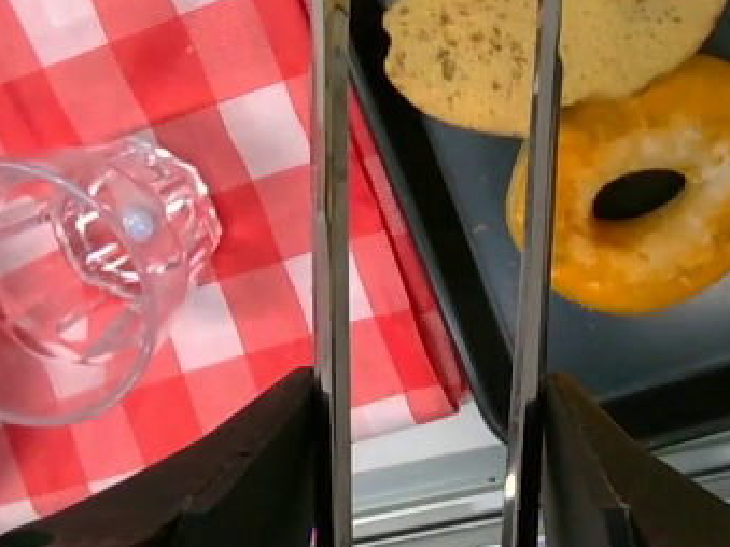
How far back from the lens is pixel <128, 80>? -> Somewhere near 320 mm.
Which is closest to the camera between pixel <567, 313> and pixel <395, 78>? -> It looks like pixel <395, 78> is nearer.
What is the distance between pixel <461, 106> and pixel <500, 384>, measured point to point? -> ~119 mm
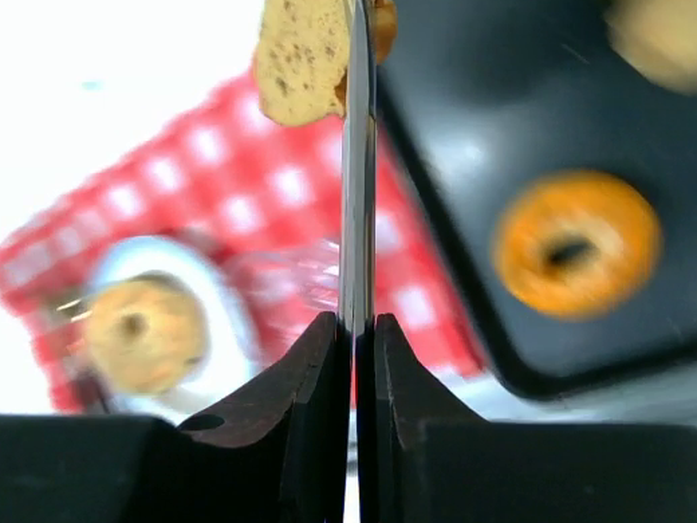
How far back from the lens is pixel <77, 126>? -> Somewhere near 546 mm.
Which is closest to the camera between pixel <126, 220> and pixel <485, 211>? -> It looks like pixel <485, 211> is nearer.
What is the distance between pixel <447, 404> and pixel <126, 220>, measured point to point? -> ~500 mm
